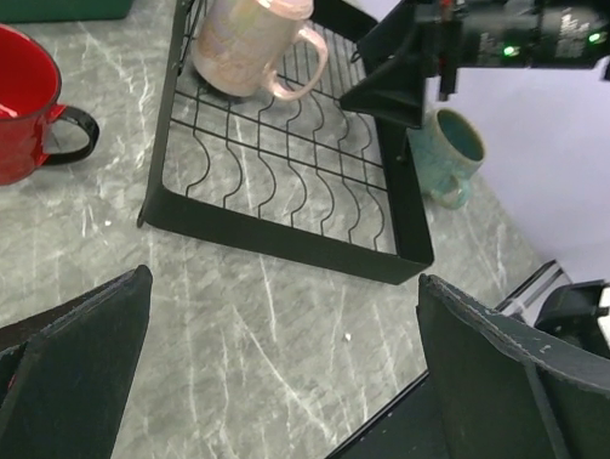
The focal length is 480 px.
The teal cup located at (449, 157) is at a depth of 585 millimeters.
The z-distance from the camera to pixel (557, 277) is 744 millimeters.
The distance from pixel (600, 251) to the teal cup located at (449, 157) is 318 millimeters.
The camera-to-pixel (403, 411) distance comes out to 459 millimeters.
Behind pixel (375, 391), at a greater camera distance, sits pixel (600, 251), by 255 millimeters.
